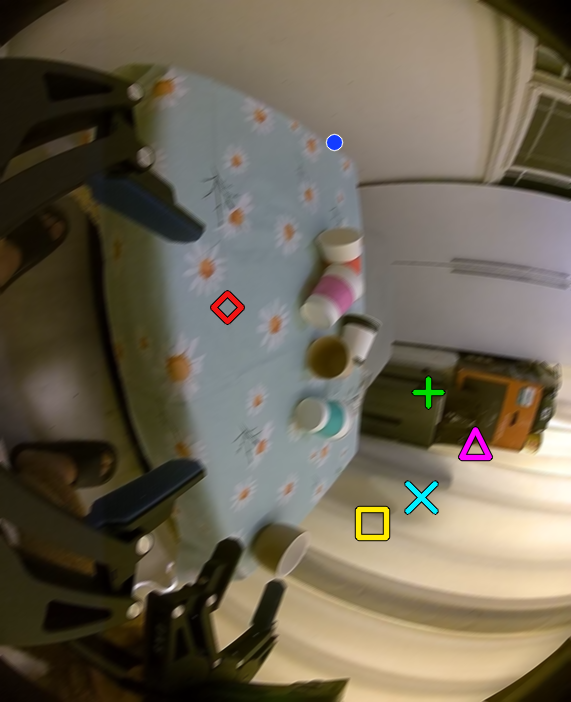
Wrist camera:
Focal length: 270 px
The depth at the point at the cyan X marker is 91.7 cm.
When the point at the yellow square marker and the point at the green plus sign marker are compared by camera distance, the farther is the point at the green plus sign marker.
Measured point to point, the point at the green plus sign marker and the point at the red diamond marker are 115.1 cm apart.
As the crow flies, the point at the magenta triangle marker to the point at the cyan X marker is 55.9 cm.
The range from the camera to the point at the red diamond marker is 29.2 cm.
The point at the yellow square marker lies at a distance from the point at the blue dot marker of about 160.7 cm.
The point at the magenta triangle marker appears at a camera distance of 115.2 cm.
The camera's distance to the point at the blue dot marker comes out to 87.9 cm.
